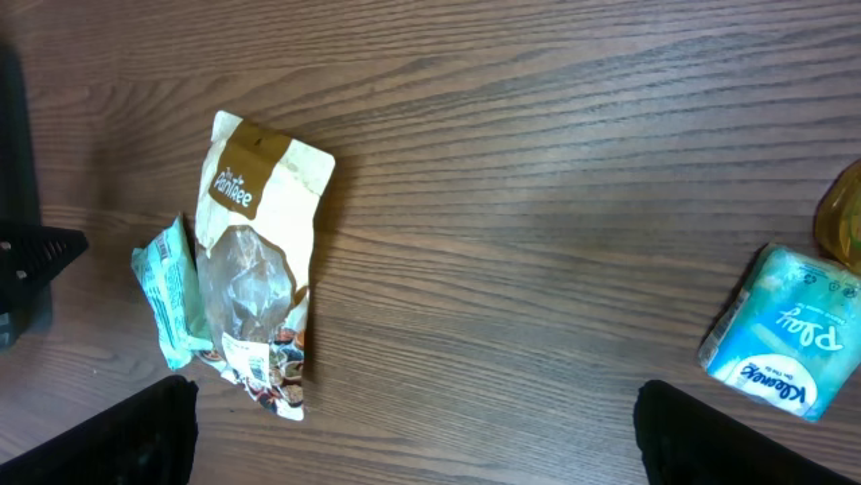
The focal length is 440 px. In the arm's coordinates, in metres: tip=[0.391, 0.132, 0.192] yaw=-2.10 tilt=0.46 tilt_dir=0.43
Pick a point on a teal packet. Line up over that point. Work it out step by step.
Teal packet: pixel (163, 267)
Where the gripper would land: (546, 247)
Gap right in the picture ≈ -0.329 m
Gap up in the picture ≈ -0.041 m
Picture right, in the arm's axes = (cos(yaw), sin(yaw)) = (cos(-2.10), sin(-2.10)) = (-0.505, -0.863)
Picture up, in the arm's axes = (-sin(yaw), cos(yaw)) = (0.863, -0.505)
Move = gap right × picture right + gap up × picture up = -0.329 × (-0.505, -0.863) + (-0.041) × (0.863, -0.505) = (0.131, 0.305) m
Target = tip + move = (0.391, 0.132) + (0.131, 0.305) = (0.522, 0.437) m
Distance to move = √(0.131² + 0.305²) = 0.332 m
Lined up already (within 0.02 m)? 0.332 ≥ 0.02, so no
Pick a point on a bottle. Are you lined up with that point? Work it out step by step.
Bottle: pixel (838, 214)
Where the gripper would land: (546, 247)
Gap right in the picture ≈ 0.140 m
Gap up in the picture ≈ 0.028 m
Picture right, in the arm's axes = (cos(yaw), sin(yaw)) = (cos(-2.10), sin(-2.10)) = (-0.505, -0.863)
Picture up, in the arm's axes = (-sin(yaw), cos(yaw)) = (0.863, -0.505)
Move = gap right × picture right + gap up × picture up = 0.140 × (-0.505, -0.863) + 0.028 × (0.863, -0.505) = (-0.047, -0.135) m
Target = tip + move = (0.391, 0.132) + (-0.047, -0.135) = (0.344, -0.003) m
Distance to move = √((-0.047)² + (-0.135)²) = 0.143 m
Lined up (within 0.02 m)? 0.143 ≥ 0.02, so no
